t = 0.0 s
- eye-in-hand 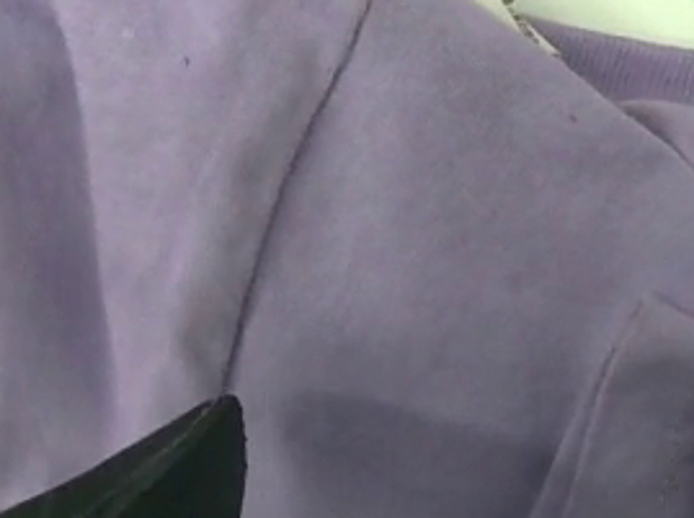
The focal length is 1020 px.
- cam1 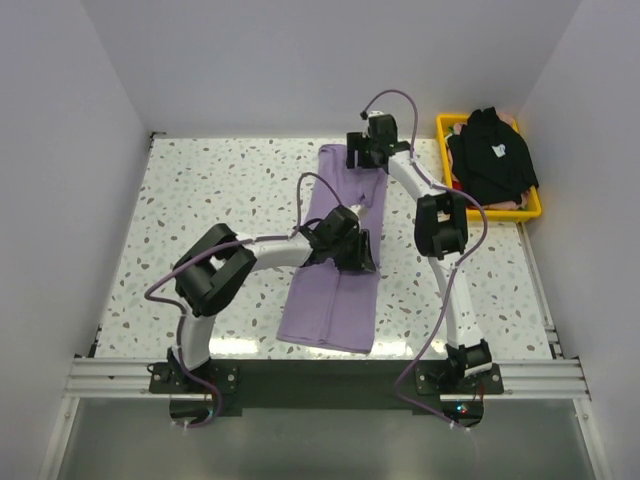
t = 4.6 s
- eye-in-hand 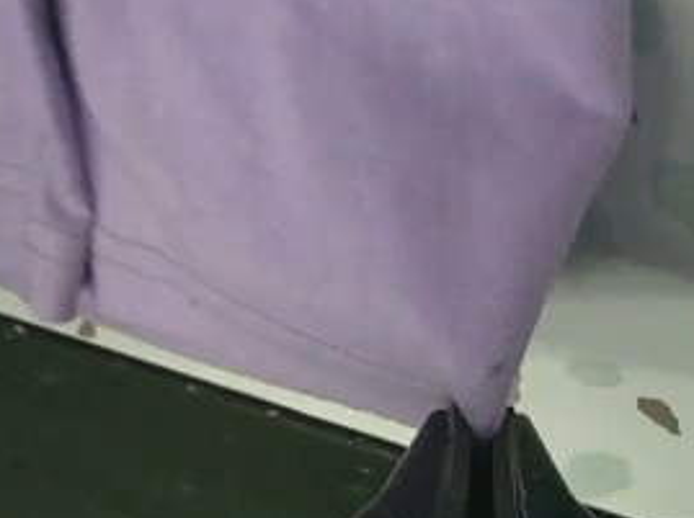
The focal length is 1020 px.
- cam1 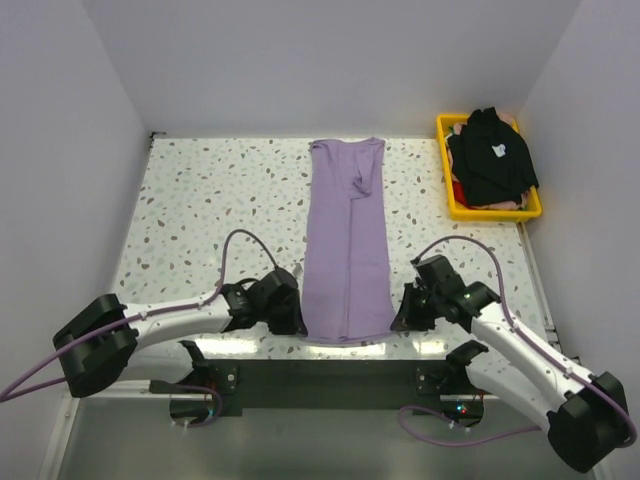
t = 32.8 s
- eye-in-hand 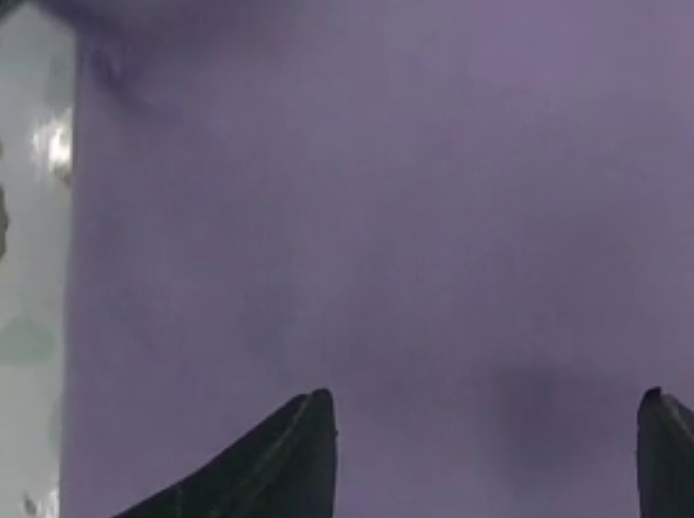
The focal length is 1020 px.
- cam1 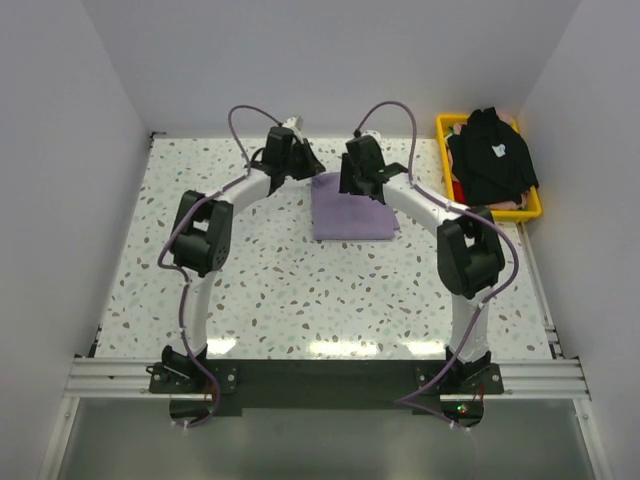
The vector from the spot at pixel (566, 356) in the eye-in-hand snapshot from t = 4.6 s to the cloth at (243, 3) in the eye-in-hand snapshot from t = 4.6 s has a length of 8.9 cm.
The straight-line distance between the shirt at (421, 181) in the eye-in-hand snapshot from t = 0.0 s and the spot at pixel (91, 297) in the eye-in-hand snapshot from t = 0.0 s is 5.5 cm.
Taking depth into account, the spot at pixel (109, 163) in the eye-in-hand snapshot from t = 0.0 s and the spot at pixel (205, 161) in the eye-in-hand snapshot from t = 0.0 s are 1.6 cm apart.
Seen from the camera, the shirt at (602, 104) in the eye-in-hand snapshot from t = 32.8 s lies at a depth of 19.8 cm.
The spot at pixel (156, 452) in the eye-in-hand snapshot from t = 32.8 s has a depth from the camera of 23.6 cm.
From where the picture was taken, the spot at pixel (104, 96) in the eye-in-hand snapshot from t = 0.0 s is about 15.9 cm away.
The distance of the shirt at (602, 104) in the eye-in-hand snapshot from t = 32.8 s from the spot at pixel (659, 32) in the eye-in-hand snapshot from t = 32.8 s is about 1.8 cm.
